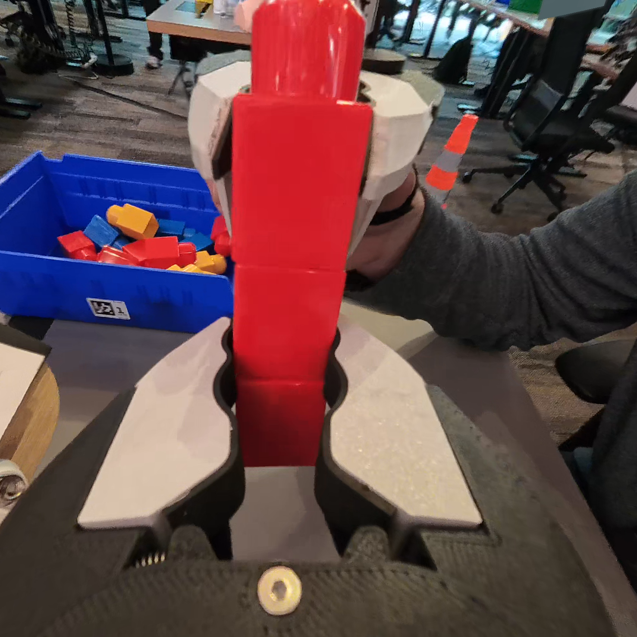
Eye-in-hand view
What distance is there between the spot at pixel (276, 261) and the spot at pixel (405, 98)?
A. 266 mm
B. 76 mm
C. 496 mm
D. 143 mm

B

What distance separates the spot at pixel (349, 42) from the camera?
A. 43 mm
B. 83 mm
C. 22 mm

B

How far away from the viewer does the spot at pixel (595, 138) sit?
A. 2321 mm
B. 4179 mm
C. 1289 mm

A

